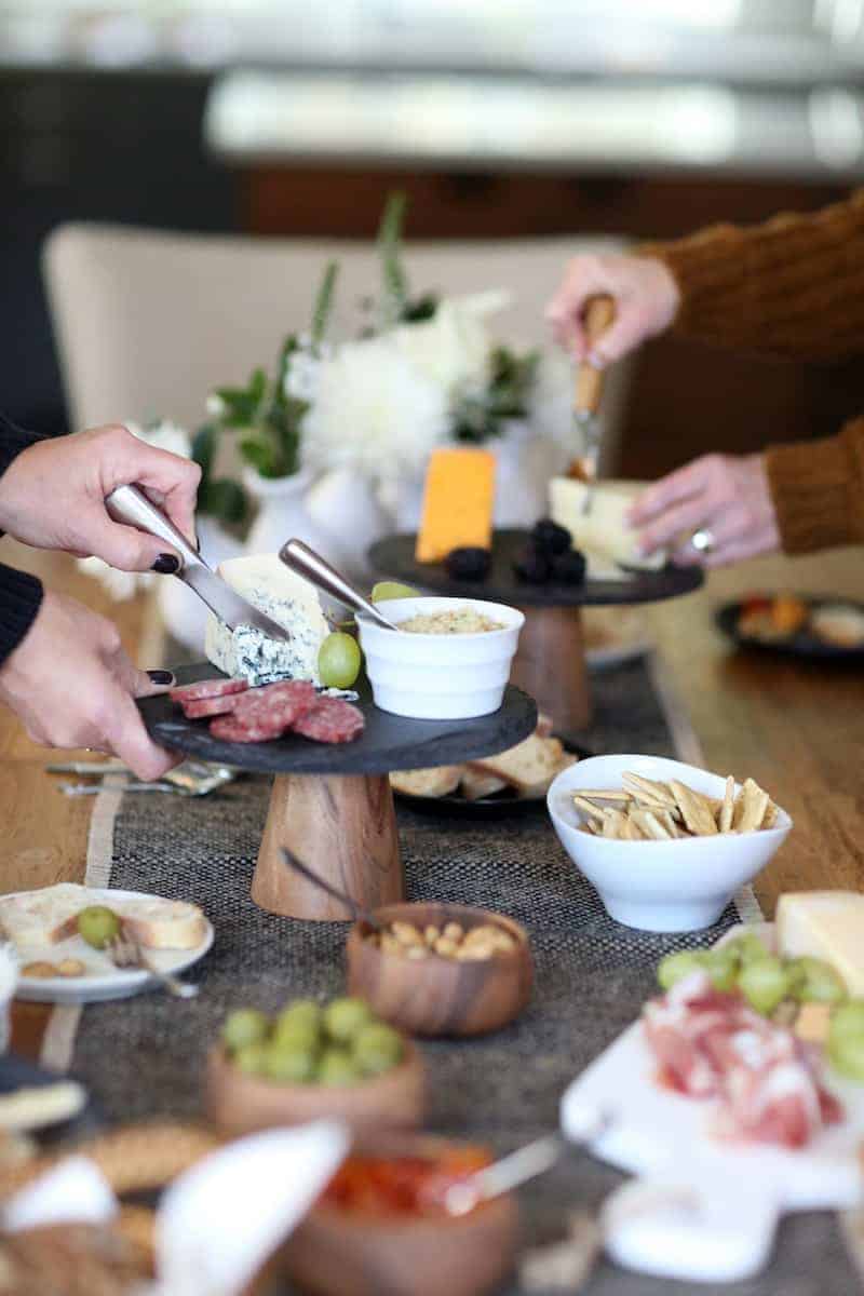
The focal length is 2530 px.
> What size is the wooden bowl at column 313, row 1102 along its longest edge? No need to be exact.
About 0.1 m
> At what distance from the camera does the wooden bowl at column 313, row 1102 appear? No need to be exact.
About 1.2 m
> If I'm looking through this camera, how far away is the wooden bowl of green olive at column 313, row 1068? No need to be exact.
About 1.3 m
> 0.2 m: is the white ceramic bowl at column 661, row 864 wider than that?
No
> Is it the black slate cake stand at column 337, row 791 or the wooden bowl of green olive at column 313, row 1068 that's larger?
The black slate cake stand
